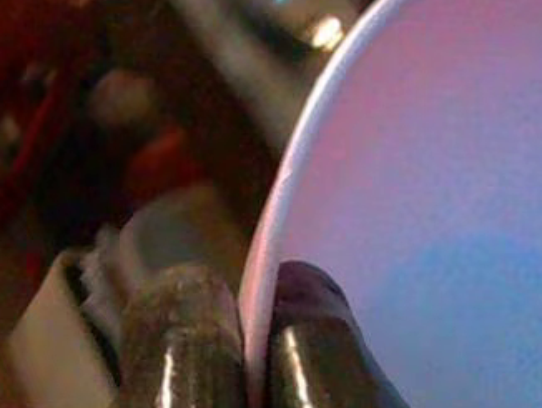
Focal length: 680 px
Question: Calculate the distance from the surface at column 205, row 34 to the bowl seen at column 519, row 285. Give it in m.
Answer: about 0.415 metres

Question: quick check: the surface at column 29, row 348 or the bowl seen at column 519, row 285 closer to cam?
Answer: the bowl seen at column 519, row 285

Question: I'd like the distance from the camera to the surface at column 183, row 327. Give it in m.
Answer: about 0.071 metres

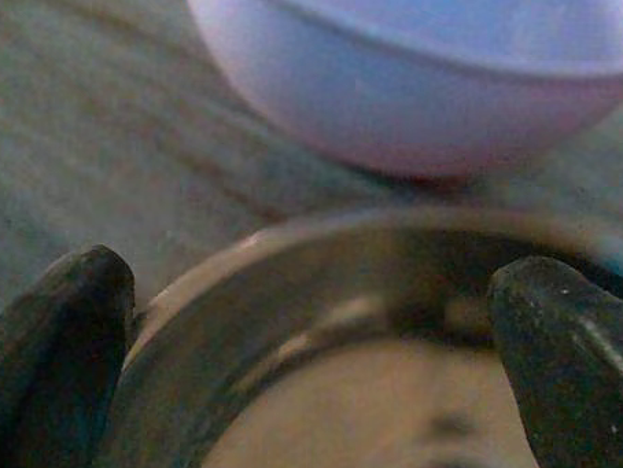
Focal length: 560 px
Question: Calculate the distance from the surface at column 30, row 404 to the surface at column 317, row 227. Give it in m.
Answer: about 0.078 metres

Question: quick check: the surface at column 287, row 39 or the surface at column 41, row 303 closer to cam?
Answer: the surface at column 41, row 303

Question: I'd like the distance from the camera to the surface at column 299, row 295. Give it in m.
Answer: about 0.124 metres

